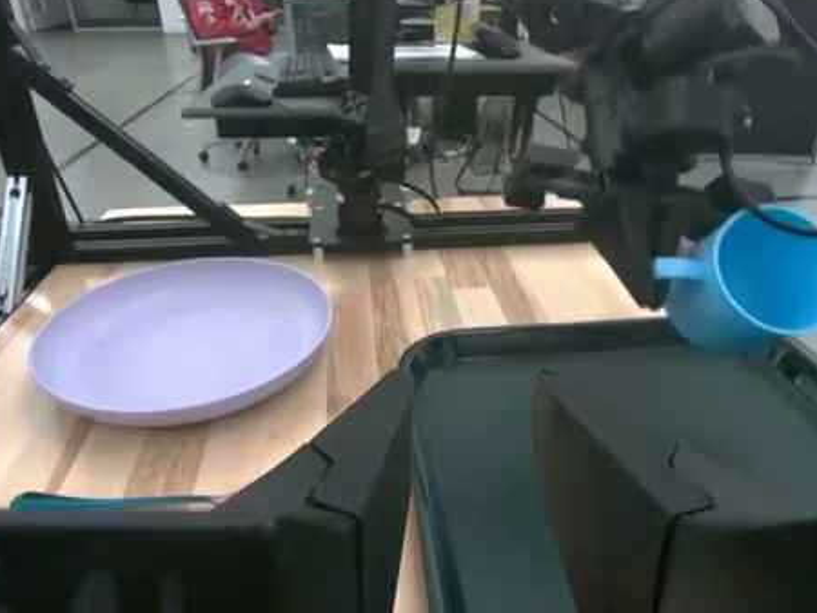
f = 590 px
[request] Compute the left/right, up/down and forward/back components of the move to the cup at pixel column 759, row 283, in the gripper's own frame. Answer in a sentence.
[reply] Go 22.3 centimeters right, 8.1 centimeters down and 28.2 centimeters forward.
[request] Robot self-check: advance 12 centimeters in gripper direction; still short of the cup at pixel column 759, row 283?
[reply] Yep.
